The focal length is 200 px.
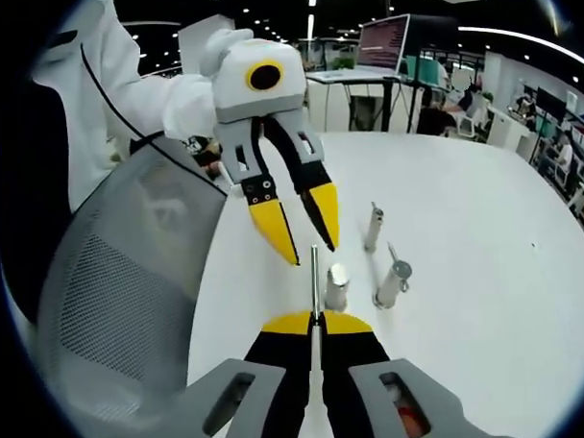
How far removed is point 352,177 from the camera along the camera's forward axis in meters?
0.367

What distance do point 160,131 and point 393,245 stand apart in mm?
389

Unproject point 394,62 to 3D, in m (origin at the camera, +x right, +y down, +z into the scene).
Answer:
(0.299, -0.482, 0.424)

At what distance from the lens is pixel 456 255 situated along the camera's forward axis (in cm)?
21.2

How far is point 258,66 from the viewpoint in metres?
0.110

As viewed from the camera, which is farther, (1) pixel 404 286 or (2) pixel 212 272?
(2) pixel 212 272

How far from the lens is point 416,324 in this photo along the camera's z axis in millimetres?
164

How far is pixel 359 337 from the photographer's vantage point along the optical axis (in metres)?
0.074

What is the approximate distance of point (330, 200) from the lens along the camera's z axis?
14.5cm

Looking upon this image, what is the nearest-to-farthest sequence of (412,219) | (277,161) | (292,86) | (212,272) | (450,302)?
(292,86)
(450,302)
(212,272)
(412,219)
(277,161)

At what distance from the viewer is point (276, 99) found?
0.474 feet

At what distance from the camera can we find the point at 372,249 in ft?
0.785

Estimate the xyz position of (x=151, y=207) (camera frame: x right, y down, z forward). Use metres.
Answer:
(-0.199, -0.016, 0.237)

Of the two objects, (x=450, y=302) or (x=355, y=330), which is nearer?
(x=355, y=330)

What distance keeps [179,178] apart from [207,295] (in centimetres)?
18.6

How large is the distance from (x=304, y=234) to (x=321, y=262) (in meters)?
0.051

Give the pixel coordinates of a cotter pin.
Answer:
(314, 270)

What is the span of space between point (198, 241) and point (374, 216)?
0.815 feet
